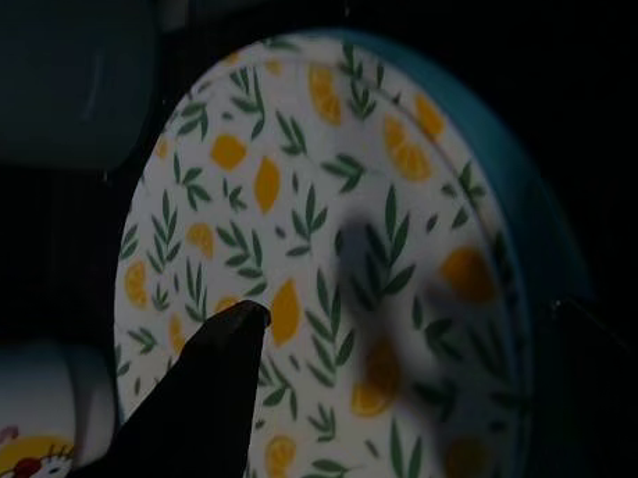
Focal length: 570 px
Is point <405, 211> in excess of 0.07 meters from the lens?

Yes

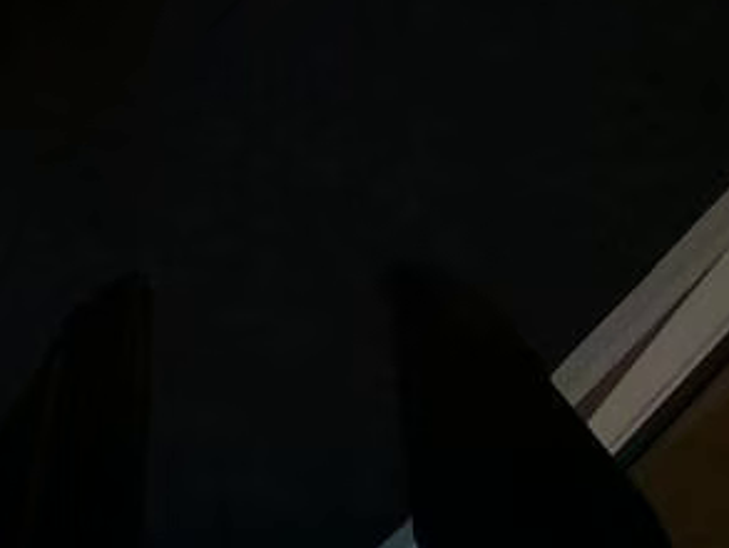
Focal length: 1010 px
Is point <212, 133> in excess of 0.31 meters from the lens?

Yes

